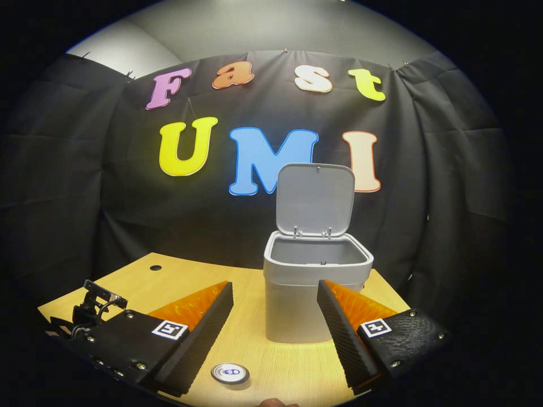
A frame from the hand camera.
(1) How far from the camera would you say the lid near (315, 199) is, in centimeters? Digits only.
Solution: 43.4
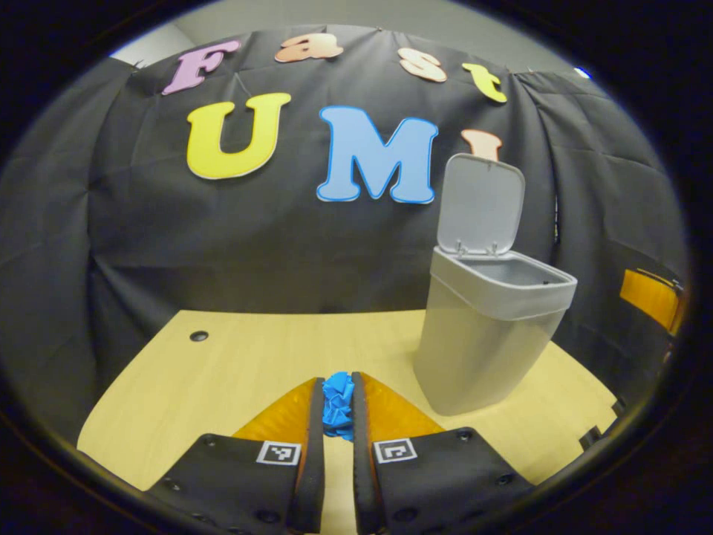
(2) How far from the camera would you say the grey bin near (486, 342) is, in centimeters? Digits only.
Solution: 28.0
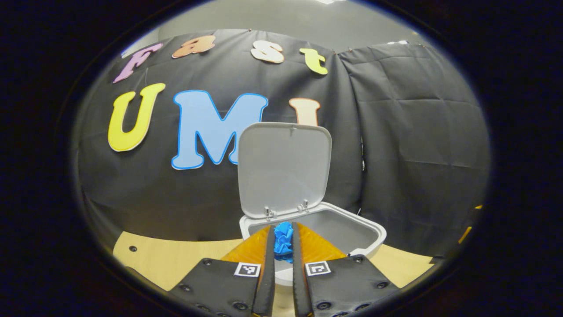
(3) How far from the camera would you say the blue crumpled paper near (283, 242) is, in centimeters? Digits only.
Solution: 9.9
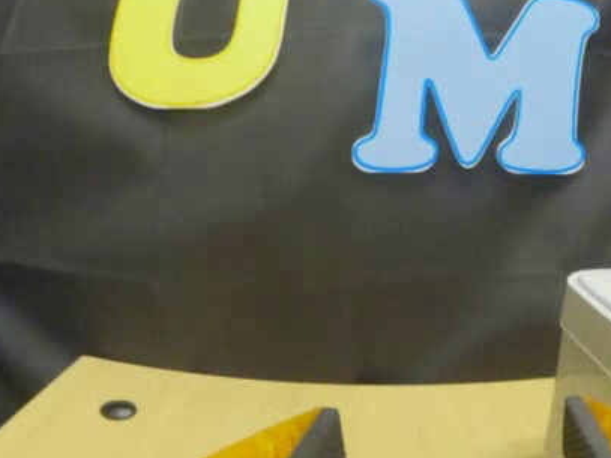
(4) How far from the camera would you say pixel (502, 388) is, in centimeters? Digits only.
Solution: 71.2
